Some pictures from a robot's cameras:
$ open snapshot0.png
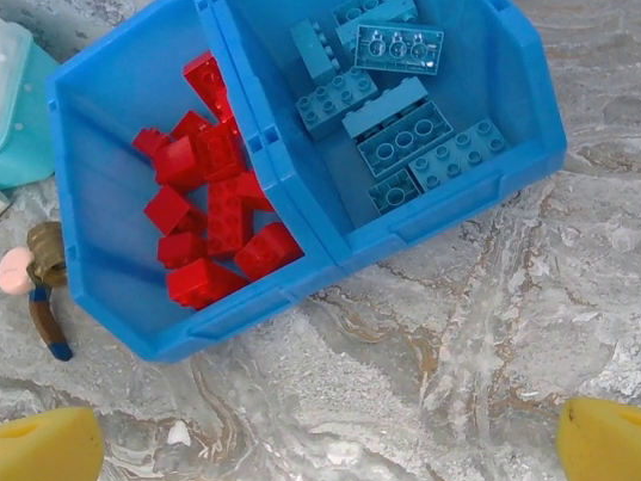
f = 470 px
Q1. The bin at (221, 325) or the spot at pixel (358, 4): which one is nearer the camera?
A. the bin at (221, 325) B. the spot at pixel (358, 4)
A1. A

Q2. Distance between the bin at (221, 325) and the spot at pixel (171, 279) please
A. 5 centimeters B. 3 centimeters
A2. A

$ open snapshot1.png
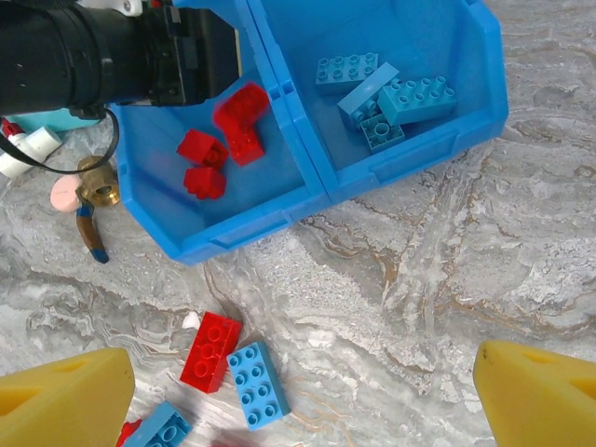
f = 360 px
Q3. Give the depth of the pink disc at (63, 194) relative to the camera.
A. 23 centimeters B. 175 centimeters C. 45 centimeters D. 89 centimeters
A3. C

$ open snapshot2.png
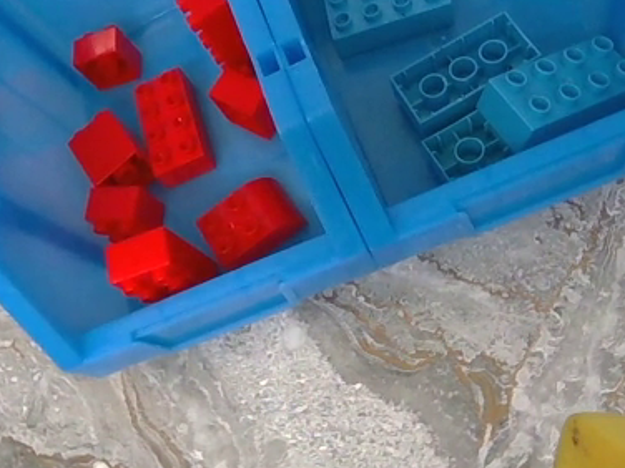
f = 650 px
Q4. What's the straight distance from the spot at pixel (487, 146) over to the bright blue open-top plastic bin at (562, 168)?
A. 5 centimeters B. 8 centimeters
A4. A

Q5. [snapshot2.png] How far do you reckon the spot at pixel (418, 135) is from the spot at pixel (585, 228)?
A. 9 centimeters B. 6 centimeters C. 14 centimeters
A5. A

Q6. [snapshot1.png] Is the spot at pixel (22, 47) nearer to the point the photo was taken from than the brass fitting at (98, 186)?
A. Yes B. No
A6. A

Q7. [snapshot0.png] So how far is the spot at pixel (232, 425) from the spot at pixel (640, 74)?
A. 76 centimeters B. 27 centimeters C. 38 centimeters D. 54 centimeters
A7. C

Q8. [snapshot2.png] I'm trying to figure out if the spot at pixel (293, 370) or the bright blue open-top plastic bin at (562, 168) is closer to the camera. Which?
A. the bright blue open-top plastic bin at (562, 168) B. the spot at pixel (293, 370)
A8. A

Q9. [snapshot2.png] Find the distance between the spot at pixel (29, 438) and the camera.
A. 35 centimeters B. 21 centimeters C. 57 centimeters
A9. A

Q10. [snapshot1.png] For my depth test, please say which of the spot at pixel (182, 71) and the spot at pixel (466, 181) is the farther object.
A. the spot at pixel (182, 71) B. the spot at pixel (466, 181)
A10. B

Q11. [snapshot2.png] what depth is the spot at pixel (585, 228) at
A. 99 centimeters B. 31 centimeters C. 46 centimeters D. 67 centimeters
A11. B

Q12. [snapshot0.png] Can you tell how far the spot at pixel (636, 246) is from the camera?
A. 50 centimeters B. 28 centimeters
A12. B

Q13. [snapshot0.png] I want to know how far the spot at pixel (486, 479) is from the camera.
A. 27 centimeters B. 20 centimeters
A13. A

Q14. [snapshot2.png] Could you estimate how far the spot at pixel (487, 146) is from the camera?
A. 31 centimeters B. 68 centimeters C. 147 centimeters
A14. A

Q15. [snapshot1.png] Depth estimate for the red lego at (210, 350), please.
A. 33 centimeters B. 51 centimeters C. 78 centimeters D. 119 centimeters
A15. A

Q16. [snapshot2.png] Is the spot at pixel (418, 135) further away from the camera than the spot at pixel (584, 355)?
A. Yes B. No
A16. A

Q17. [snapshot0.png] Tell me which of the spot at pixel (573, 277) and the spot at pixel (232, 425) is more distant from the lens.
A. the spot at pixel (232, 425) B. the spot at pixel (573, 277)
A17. A

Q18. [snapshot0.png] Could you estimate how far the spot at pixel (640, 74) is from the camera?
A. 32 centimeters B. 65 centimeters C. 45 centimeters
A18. A

